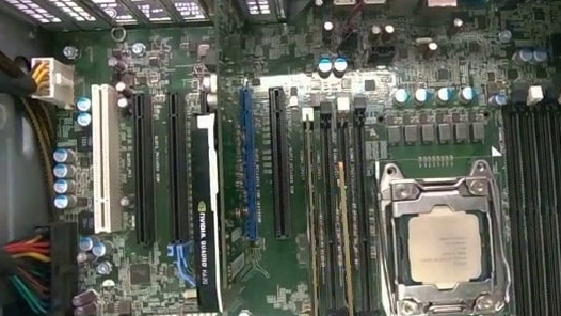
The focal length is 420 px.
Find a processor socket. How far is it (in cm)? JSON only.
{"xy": [443, 247], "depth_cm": 25.1}
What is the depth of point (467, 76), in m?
0.264
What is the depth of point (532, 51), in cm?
26.2
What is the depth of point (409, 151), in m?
0.260
